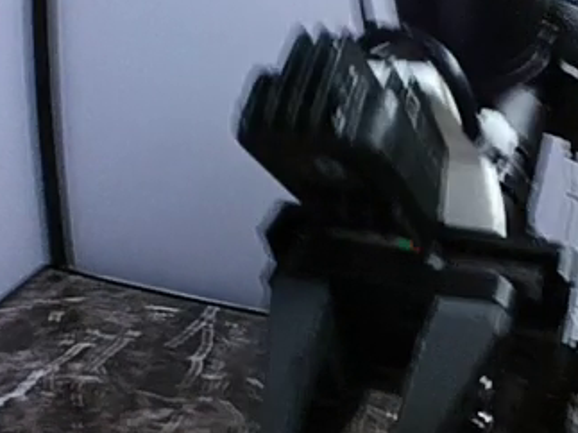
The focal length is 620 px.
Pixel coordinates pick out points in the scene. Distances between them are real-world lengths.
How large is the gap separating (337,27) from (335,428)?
0.642 meters

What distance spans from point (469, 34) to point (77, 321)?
2.476 feet

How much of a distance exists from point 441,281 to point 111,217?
87.0cm

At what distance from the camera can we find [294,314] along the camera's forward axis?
0.183 metres

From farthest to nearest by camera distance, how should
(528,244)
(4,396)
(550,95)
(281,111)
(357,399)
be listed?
1. (4,396)
2. (550,95)
3. (357,399)
4. (528,244)
5. (281,111)

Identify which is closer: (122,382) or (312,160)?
(312,160)

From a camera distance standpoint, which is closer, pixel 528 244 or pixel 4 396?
pixel 528 244

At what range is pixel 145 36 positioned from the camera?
83.6 cm

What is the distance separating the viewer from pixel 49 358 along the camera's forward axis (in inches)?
29.28

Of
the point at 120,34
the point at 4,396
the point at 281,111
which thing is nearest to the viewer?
the point at 281,111

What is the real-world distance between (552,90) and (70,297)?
2.584ft

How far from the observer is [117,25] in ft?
2.762

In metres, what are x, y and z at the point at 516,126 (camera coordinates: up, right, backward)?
(0.033, 0.086, -0.219)

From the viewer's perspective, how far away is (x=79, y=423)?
642 millimetres

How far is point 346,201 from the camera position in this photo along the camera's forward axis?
0.179 m

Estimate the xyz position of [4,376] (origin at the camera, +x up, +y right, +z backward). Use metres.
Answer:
(-0.205, -0.354, -0.697)

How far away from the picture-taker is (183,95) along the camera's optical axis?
854 mm

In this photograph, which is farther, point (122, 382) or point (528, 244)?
point (122, 382)

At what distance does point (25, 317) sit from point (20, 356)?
0.095m

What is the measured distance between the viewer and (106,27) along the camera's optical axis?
84.9 centimetres

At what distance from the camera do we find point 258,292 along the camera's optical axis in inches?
37.56

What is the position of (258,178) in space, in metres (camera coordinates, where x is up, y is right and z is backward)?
(0.055, -0.043, -0.872)

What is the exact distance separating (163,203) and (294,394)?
31.14 inches
